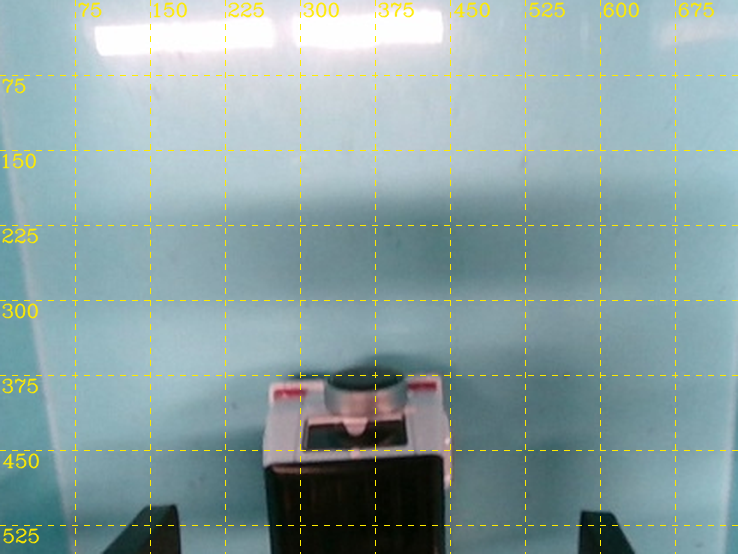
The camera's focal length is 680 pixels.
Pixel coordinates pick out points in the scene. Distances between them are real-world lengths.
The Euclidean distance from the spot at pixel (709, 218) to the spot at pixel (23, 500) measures 21.8 centimeters.
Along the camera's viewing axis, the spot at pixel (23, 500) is 19.8 centimeters out.
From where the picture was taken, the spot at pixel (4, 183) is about 19.4 centimeters away.
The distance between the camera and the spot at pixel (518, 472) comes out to 21.8 centimeters.
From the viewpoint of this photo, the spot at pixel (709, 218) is 20.1 centimeters away.
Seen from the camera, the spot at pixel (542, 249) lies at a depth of 20.3 centimeters.
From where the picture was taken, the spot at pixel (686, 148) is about 19.7 centimeters away.
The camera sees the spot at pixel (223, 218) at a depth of 20.0 centimeters.
